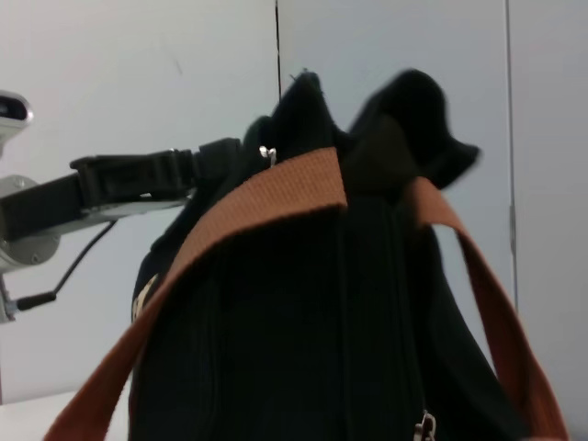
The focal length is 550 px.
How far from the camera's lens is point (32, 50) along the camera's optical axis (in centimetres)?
66.6

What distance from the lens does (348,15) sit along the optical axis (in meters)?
0.689

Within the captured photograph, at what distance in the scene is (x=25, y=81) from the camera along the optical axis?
66.6 cm

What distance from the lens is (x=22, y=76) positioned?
2.179 ft

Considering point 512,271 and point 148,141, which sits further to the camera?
point 148,141

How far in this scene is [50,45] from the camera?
0.674 metres

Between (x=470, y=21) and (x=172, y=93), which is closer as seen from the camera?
(x=470, y=21)

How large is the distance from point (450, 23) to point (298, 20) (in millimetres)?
254

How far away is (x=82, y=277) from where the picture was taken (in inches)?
28.34

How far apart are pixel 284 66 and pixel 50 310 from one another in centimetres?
45.2

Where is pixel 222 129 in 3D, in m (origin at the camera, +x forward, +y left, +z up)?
(0.780, 0.108, 0.130)

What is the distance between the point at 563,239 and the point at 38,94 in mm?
599

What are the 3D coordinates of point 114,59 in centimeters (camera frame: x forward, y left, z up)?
(70.8, 23.4, 20.5)

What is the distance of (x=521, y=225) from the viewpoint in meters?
0.528

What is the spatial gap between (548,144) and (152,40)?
0.498m

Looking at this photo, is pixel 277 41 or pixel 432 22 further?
pixel 277 41

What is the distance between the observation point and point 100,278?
2.395ft

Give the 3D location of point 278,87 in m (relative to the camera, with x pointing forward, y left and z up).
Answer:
(0.813, 0.031, 0.195)

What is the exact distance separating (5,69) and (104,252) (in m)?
0.246

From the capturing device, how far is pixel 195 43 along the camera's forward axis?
751mm

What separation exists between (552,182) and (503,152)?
0.058 meters
